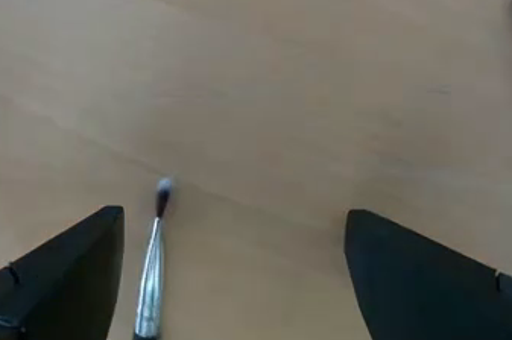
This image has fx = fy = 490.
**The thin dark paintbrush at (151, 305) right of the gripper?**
no

